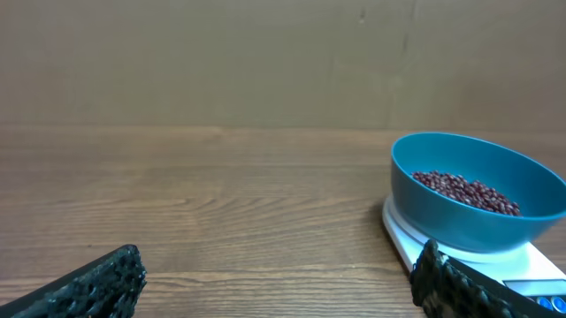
I'm trying to aim at the scale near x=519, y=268 — tell me the sideways and up/down shift. Measure in mm. A rough figure will do. Answer in a sentence. Pointing the fingers straight at the scale calls for a shift of 243 mm to the right and 157 mm down.
How far are the fingers' ends from the blue bowl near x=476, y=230, in mm? A rough figure will do. Answer in a sentence. The gap from the gripper tips to the blue bowl is around 236 mm.
If the hand keeps moving straight where it points, how far until the fingertips are level with the scale, in mm? A rough figure will do. Answer in a sentence. The gripper's remaining advance to be level with the scale is 144 mm.
